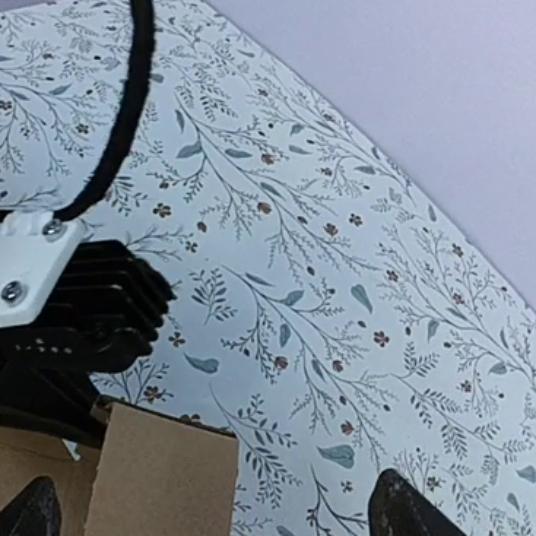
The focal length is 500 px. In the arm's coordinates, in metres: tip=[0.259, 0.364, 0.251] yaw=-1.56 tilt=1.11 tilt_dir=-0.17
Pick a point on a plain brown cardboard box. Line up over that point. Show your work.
Plain brown cardboard box: at (145, 503)
Going straight down, the gripper lands at: (132, 530)
Gap right in the picture ≈ 0.004 m
Gap up in the picture ≈ 0.011 m
Picture right, in the arm's axes = (cos(yaw), sin(yaw)) = (cos(-1.56), sin(-1.56)) = (0.011, -1.000)
Picture up, in the arm's axes = (-sin(yaw), cos(yaw)) = (1.000, 0.011)
Move = gap right · picture right + gap up · picture up = 0.004 · (0.011, -1.000) + 0.011 · (1.000, 0.011) = (0.011, -0.004) m
New position = tip + move = (0.259, 0.364) + (0.011, -0.004) = (0.270, 0.360) m
Length of the move = √(0.011² + (-0.004)²) = 0.012 m
Lined up to begin with (within 0.02 m)? 0.012 < 0.02, so yes
